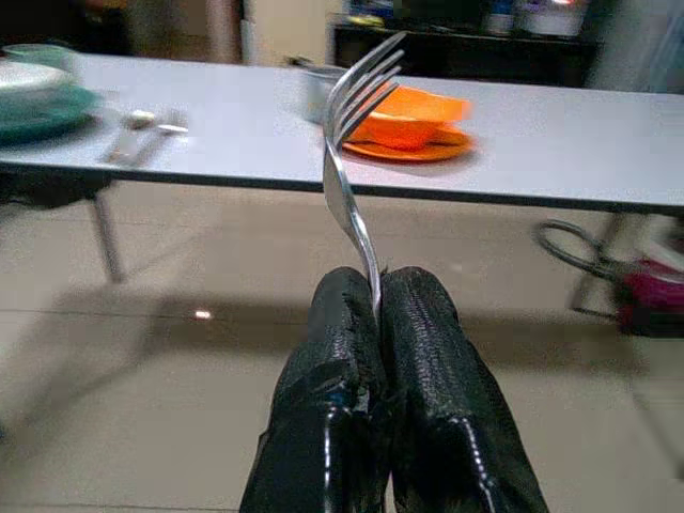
1. Which object lies further away from the lens, pixel (133, 152) or pixel (115, 121)?
Options: pixel (133, 152) | pixel (115, 121)
pixel (115, 121)
2. What distance separates pixel (473, 168) from pixel (426, 157)?
Options: 2.2 cm | 1.3 cm | 3.8 cm | 6.3 cm
6.3 cm
3. Looking at this photo, what's the depth of pixel (19, 142)?
Options: 170.2 cm | 304.1 cm | 53.3 cm | 95.3 cm
53.3 cm
4. Check whether the distance from the camera to pixel (473, 168) exceeds 140 cm.
Options: Yes | No
No
5. What's the length of the vector from pixel (22, 118) to pixel (133, 152)?
Options: 14.8 cm | 7.3 cm
14.8 cm
6. Tell me how far into the scene pixel (433, 140) sits, measured from the camera.
Options: 214.6 cm | 114.6 cm | 61.2 cm
61.2 cm
7. Between pixel (433, 140) and pixel (115, 121), what's the distance?
Options: 45.4 cm | 25.8 cm
45.4 cm
